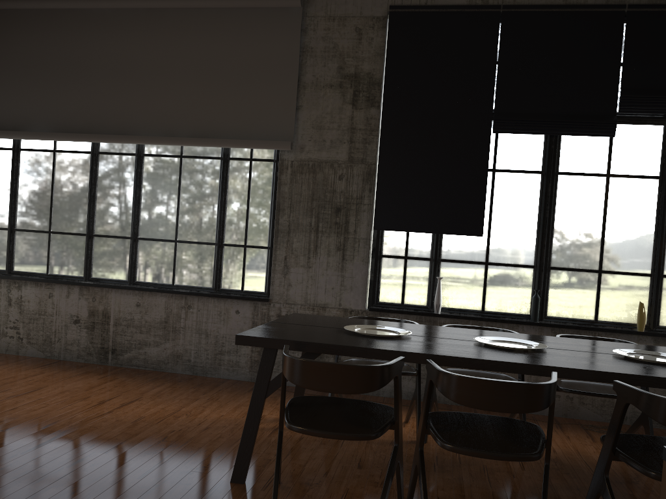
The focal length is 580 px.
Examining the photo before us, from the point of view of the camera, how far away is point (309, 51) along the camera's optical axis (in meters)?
6.64

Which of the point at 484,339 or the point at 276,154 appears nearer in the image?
the point at 484,339

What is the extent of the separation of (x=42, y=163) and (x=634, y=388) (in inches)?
280

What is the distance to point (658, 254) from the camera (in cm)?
608

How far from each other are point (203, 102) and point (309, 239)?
2.07 m

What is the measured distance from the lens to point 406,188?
6.48m

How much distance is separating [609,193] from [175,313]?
201 inches

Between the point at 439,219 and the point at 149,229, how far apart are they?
353cm

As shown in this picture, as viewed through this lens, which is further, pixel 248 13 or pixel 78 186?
pixel 78 186

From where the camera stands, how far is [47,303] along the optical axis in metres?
7.28

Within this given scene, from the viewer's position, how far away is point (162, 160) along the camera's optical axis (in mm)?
7084

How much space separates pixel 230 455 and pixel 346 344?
4.56 feet

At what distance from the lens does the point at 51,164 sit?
7351 millimetres

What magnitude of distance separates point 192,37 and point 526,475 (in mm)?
5866

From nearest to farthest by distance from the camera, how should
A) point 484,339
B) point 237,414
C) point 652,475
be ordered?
point 652,475 < point 484,339 < point 237,414

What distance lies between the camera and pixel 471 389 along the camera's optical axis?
3.08 meters

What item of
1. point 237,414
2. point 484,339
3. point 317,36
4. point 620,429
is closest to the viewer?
point 620,429

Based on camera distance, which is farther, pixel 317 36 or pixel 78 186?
pixel 78 186

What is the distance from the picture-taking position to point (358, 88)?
6544 millimetres

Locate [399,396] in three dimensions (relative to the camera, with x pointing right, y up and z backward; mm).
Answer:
(407, -782, -3518)

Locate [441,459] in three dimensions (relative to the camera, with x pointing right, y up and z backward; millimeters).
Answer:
(872, -1540, -4643)

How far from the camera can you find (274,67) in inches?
263

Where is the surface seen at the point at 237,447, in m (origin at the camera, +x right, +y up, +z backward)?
(-0.76, -1.43, -4.56)
